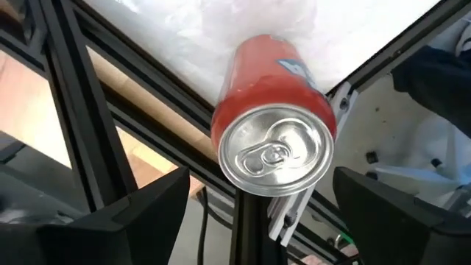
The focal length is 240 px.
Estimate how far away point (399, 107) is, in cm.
114.0
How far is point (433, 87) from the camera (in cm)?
79.4
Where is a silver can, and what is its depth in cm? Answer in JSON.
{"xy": [275, 154], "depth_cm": 12.0}
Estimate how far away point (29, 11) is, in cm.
17.1
